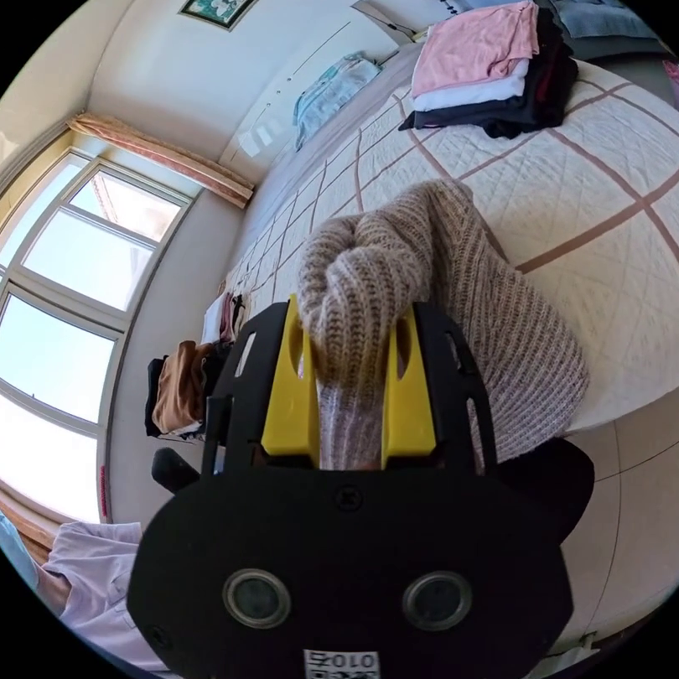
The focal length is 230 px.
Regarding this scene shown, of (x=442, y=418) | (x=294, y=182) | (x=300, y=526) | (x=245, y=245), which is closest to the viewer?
(x=300, y=526)

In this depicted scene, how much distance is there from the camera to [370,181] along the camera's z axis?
478mm

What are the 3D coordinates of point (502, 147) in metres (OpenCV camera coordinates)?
(0.250, -0.295, 0.227)

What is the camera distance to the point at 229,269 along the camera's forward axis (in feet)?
5.069

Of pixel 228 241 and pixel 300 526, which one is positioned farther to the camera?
pixel 228 241

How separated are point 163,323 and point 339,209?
144.8cm

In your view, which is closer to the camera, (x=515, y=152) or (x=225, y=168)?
(x=515, y=152)

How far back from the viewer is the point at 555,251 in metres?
0.163

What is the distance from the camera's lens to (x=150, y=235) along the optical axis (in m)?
1.595

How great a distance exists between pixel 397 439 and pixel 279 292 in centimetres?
66.2

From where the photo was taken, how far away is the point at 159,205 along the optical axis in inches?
67.44

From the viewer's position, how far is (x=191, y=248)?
1606 millimetres

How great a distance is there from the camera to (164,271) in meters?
1.423

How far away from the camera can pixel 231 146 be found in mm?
1722

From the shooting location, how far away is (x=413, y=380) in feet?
0.250

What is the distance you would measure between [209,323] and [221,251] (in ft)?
3.715

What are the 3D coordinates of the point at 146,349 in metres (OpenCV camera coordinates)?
(-1.244, 0.086, 1.216)

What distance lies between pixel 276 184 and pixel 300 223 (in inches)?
39.34

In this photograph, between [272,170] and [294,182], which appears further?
[272,170]

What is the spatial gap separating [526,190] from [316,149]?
121.2 cm

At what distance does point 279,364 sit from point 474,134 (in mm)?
493

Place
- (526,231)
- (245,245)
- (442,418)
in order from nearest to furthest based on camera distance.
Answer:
(442,418) < (526,231) < (245,245)

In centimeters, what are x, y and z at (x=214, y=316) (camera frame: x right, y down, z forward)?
(-52.0, -8.9, 89.1)
